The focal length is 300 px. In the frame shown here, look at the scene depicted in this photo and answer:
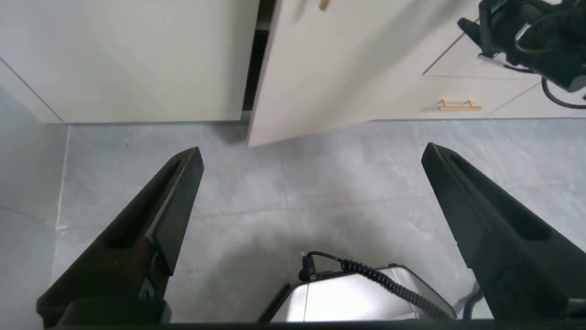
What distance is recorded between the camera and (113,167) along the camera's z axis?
757mm

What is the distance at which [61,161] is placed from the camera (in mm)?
710

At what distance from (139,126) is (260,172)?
0.358 meters

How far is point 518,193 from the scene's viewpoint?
1.068m

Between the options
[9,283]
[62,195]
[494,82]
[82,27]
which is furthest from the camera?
[494,82]

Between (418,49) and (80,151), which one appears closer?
(418,49)

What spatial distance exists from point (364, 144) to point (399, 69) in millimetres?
368

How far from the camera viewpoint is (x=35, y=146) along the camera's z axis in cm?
60.4

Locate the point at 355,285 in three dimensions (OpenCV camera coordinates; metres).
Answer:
(0.121, 0.217, 0.554)

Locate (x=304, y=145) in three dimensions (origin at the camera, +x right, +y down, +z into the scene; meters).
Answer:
(0.040, -0.078, 0.911)

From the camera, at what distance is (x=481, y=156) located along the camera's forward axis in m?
1.086

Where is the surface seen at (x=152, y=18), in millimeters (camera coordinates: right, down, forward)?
(-211, -230, 439)

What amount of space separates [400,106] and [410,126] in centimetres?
27.2

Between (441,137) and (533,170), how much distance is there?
1.360 ft

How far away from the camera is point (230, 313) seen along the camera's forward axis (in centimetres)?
70.8

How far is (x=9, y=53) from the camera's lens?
45.3 cm

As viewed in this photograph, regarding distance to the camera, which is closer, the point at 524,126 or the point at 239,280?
the point at 239,280

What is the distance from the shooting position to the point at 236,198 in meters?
0.807

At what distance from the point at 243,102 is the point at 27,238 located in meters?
0.523

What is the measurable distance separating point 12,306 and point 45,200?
8.50 inches

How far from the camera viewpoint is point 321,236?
0.823 m

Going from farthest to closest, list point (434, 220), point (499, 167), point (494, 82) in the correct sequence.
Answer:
1. point (499, 167)
2. point (434, 220)
3. point (494, 82)

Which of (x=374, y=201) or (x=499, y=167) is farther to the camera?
(x=499, y=167)
